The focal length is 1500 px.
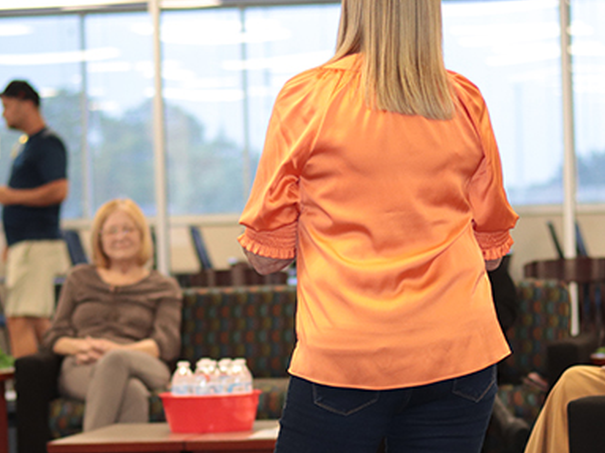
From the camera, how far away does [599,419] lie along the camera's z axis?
10.4 ft

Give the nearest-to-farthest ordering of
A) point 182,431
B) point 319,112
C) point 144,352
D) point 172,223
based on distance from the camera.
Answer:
point 319,112, point 182,431, point 144,352, point 172,223

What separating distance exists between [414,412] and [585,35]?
1026 centimetres

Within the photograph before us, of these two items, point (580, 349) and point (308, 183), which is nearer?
point (308, 183)

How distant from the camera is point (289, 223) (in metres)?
2.24

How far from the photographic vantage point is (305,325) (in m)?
2.21

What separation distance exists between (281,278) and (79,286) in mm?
2440

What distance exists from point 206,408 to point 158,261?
4969 mm

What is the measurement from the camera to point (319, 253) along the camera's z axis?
2202 mm

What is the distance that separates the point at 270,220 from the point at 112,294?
3.70m

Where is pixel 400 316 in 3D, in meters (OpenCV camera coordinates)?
(0.14, 0.13, 2.14)

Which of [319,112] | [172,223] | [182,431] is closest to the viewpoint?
[319,112]

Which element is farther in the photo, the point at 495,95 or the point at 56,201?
the point at 495,95

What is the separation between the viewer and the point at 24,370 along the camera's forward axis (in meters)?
5.46

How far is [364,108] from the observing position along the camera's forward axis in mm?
2148

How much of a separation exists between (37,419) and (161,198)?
3968 millimetres

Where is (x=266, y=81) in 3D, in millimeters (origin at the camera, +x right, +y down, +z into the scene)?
(-283, -1127, 11688)

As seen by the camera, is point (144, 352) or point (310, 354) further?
point (144, 352)

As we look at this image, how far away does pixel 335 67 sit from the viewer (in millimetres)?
2189

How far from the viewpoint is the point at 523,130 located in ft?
31.8

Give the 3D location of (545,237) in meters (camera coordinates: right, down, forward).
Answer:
(1.55, 0.07, 9.58)

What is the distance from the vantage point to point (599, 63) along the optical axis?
11953mm

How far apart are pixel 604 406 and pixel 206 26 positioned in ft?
29.4
